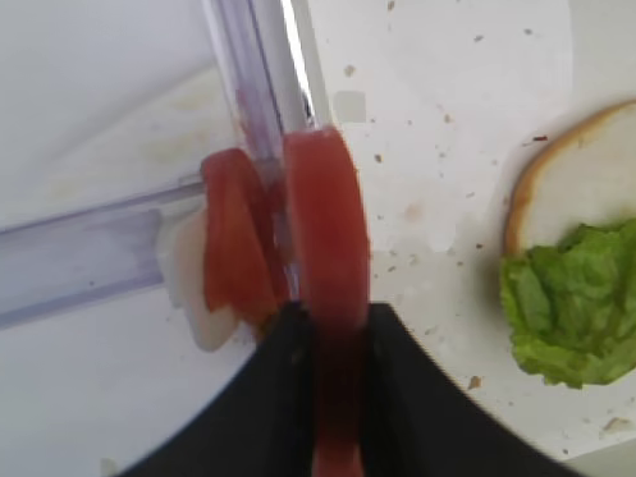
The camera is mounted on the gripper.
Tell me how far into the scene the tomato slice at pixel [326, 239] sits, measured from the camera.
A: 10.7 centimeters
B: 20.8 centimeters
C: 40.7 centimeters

A

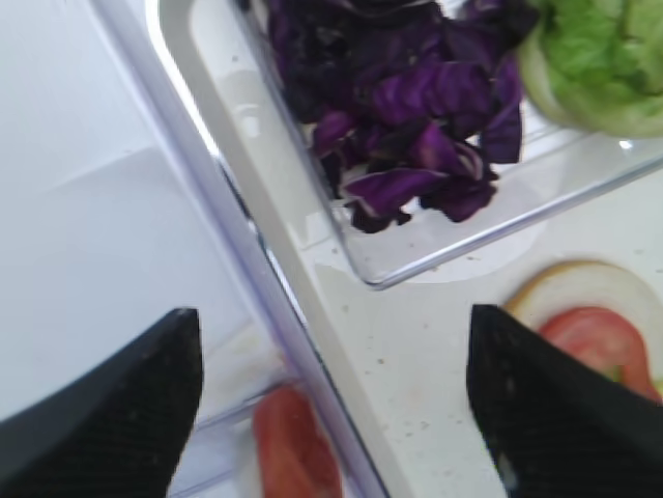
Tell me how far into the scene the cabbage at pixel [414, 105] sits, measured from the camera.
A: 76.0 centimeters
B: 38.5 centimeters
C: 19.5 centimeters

C

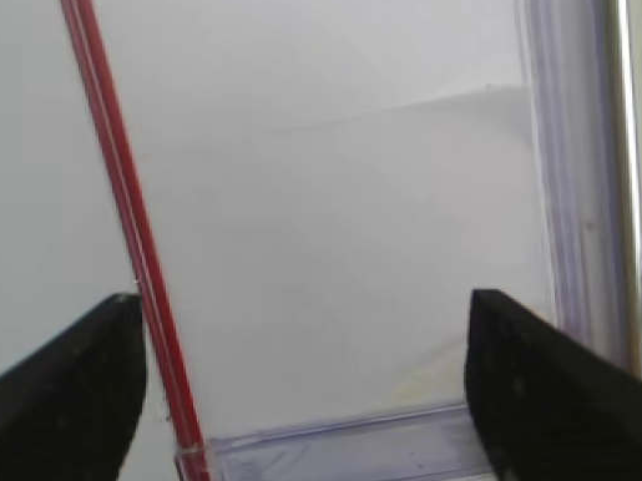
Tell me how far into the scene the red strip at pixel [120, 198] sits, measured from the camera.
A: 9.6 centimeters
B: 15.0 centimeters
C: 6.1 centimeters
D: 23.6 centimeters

D

